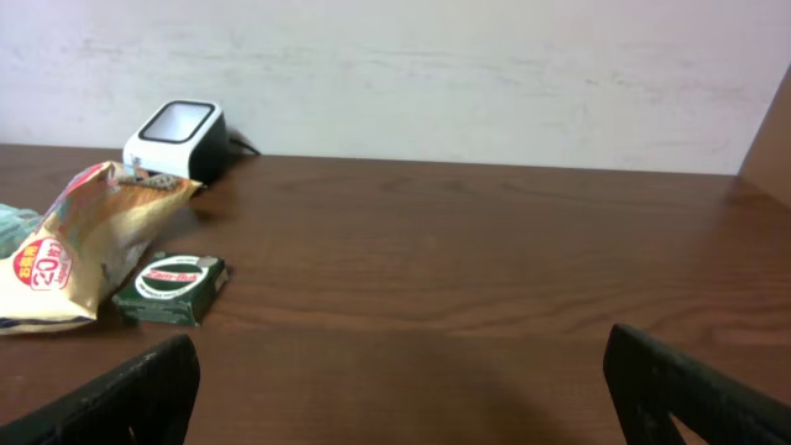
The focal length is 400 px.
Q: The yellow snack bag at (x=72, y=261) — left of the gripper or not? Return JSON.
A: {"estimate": true}
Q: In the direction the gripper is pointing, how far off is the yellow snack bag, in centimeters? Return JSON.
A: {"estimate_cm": 17.1}
